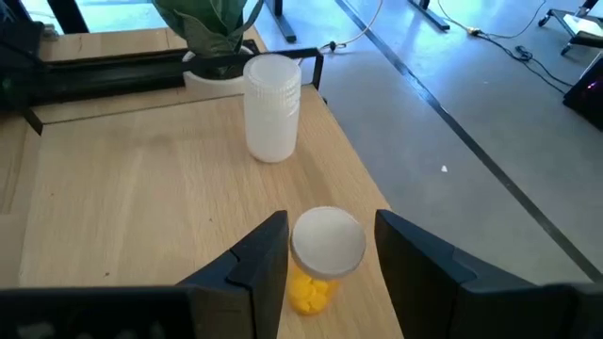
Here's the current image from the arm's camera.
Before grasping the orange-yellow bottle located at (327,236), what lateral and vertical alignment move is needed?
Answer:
left: 0.004 m, down: 0.004 m
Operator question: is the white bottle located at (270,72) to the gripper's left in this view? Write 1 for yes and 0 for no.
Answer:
1
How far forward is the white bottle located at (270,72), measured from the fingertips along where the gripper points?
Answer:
0.080 m
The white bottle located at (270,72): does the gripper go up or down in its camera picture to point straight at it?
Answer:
up
